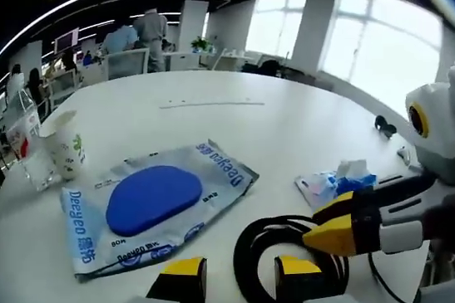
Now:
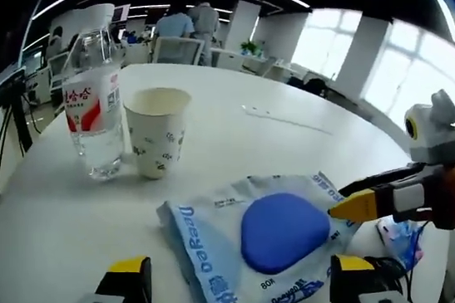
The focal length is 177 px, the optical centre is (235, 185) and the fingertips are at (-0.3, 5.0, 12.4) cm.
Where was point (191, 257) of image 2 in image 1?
[68, 224]
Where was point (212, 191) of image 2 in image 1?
[96, 177]
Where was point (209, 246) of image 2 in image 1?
[86, 216]
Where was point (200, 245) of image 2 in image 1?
[80, 216]
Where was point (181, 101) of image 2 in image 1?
[66, 119]
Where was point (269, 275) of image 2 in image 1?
[124, 237]
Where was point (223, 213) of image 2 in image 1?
[100, 192]
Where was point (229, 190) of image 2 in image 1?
[108, 174]
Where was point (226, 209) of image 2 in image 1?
[103, 189]
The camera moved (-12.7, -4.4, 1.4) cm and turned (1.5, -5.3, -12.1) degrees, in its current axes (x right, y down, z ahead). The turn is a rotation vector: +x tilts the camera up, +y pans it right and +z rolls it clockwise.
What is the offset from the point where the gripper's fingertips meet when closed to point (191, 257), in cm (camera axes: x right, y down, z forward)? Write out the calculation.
In image 1: (68, 224)
Lens distortion: too large to triangulate
Depth by eye ≈ 11.3 cm
Right of the camera ≈ -3.0 cm
Down from the camera ≈ 5.0 cm
Offset = (right, down, depth) - fingertips = (-3.0, 5.0, 11.3) - (-0.3, 5.0, 12.4) = (-2.7, 0.0, -1.1) cm
Would the fingertips close on that exact spot? maybe
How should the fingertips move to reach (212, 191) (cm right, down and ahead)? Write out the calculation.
In image 1: (96, 177)
Lens distortion: too large to triangulate
Depth by eye ≈ 17.1 cm
Right of the camera = (x - centre x) * depth / focal length = (212 - 235) * 17.1 / 177 = -2.2 cm
Down from the camera = (y - centre y) * depth / focal length = (191 - 185) * 17.1 / 177 = 0.6 cm
Offset = (right, down, depth) - fingertips = (-2.2, 0.6, 17.1) - (-0.3, 5.0, 12.4) = (-1.9, -4.4, 4.7) cm
Would the fingertips close on that exact spot? no
